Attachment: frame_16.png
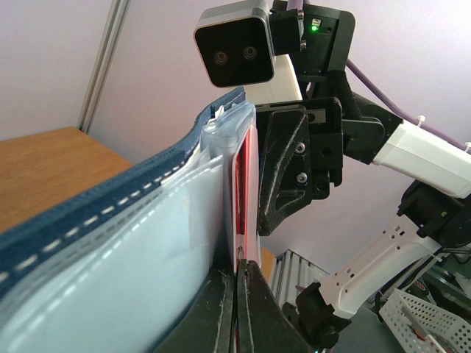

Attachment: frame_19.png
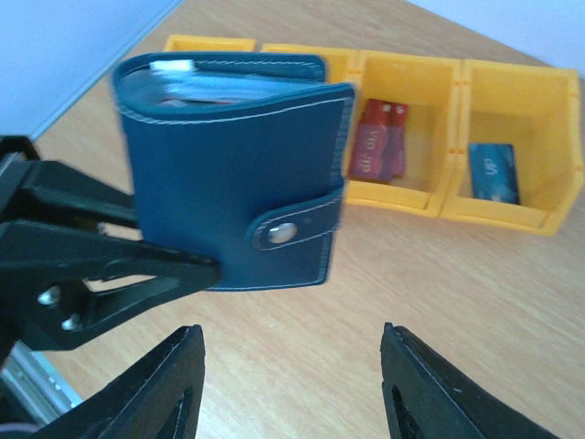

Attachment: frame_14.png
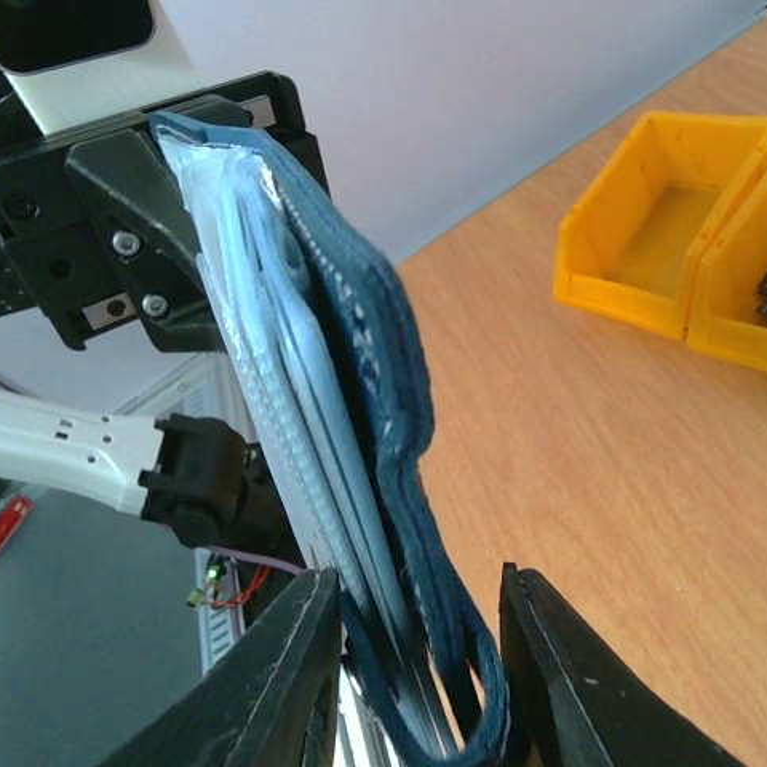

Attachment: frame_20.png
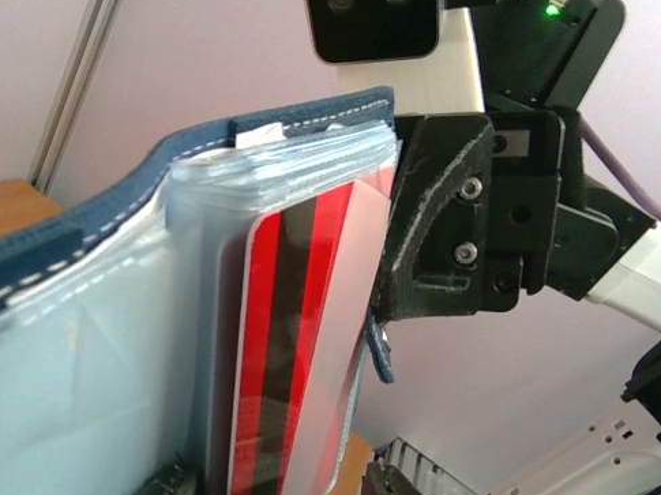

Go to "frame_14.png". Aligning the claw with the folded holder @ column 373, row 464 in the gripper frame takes 7 mm to the left and 23 mm up.
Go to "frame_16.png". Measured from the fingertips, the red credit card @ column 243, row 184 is 34 mm away.
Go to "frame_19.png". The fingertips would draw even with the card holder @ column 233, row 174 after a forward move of 40 mm.
